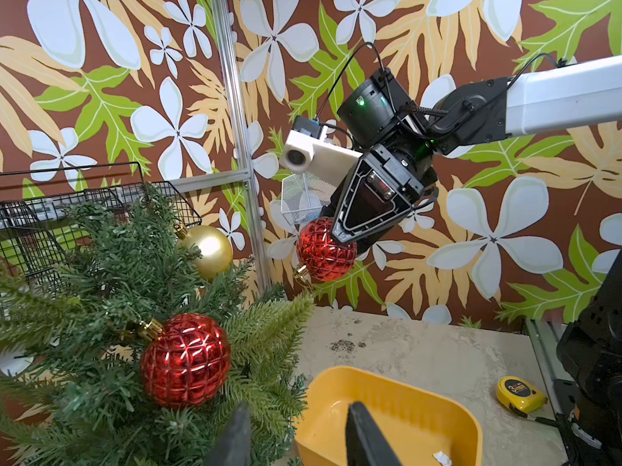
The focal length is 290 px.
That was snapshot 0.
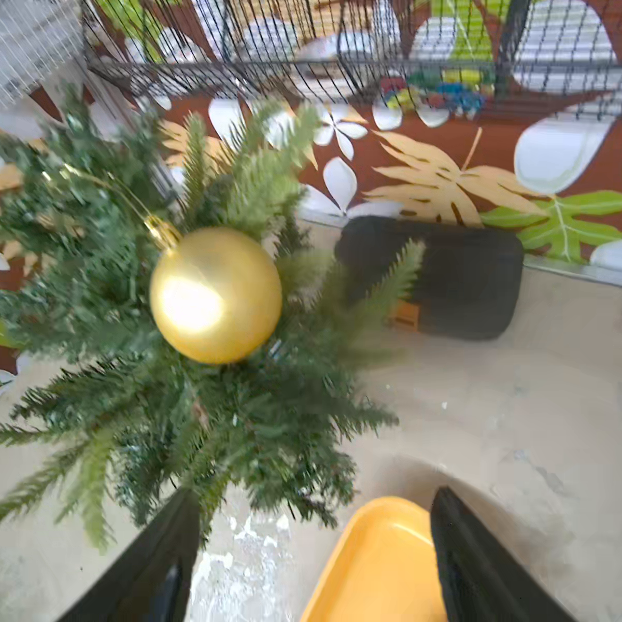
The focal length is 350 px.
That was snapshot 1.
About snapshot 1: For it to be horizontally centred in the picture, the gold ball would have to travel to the right.
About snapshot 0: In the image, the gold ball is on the left.
